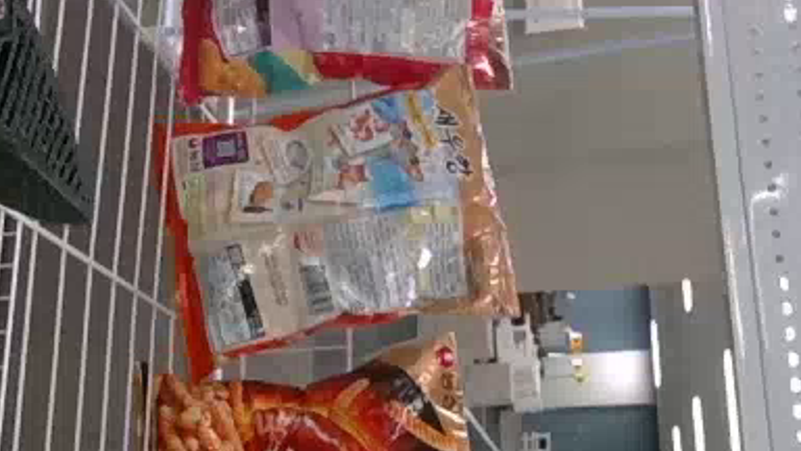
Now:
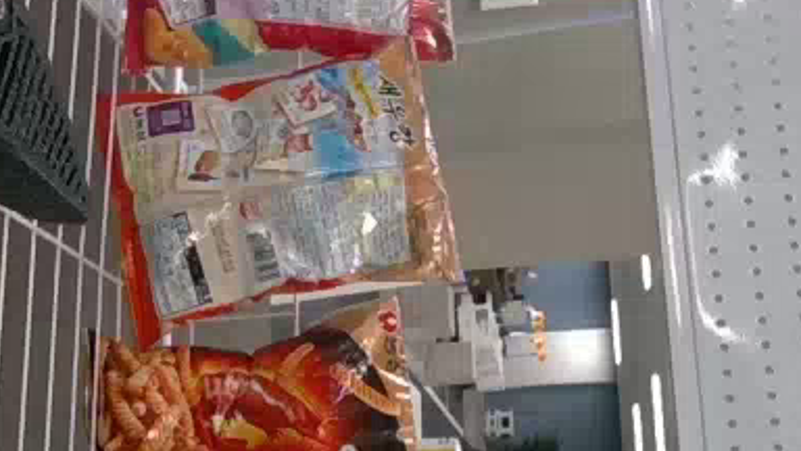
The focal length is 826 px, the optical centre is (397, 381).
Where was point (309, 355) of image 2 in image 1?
[364, 392]
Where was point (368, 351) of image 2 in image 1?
[424, 388]
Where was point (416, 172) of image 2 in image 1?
[473, 203]
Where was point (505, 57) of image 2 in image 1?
[550, 80]
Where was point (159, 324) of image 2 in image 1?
[212, 358]
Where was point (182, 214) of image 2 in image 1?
[236, 246]
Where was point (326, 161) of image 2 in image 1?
[381, 193]
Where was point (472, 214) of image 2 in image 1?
[514, 236]
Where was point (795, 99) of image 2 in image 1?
out of view
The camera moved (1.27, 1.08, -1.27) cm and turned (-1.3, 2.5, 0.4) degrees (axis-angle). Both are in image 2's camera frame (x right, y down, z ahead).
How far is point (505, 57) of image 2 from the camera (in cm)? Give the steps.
Same point in image 1: (550, 80)
Lens distortion: small
With the camera's turn undone = (550, 80) rotated by (1.3, -2.5, -0.4) degrees = (512, 60)
Disparity in x = 512 - 505 = 7 px, too small to triangulate
Estimated depth ≈ 165.7 cm
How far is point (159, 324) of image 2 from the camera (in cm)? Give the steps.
Same point in image 1: (212, 358)
Lens distortion: small
With the camera's turn undone = (212, 358) rotated by (1.3, -2.5, -0.4) degrees = (173, 340)
Disparity in y = 340 - 324 = 16 px
Pixels from centre = 340 - 381 = -41 px
Depth = (focal length * move down - pixels from centre * move ahead) / disparity = (826 * 1.08 - (-41) * (-1.27)) / 16 = (892.08 - 52.07) / 16 = 840.01 / 16 = 52.5 cm
